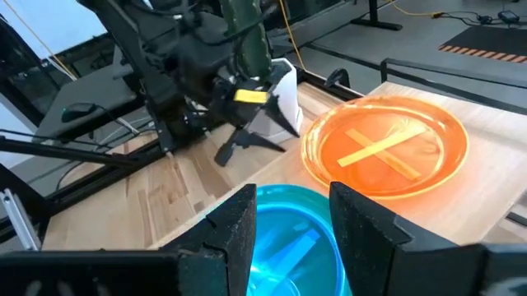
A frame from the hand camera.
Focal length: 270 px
<question>How much up-down offset separates the resting teal plate at <297, 268> from the TCP's approach line in the tool frame, in inches?</question>
<answer>4.0 down</answer>
<question>Work out how far left or right the orange plate at <384, 145> is from the claw. Answer in inches.</question>
<answer>4.3 to the right</answer>
<question>Tell me the along-axis distance from the gripper's tips to the orange plate at <384, 145>. Answer in inches. Leave out the unit.</question>
<answer>6.6</answer>
<question>Approach-axis distance from fingertips to the resting teal plate at <297, 268>, please. Answer in inches. Leave out the unit.</question>
<answer>2.5</answer>
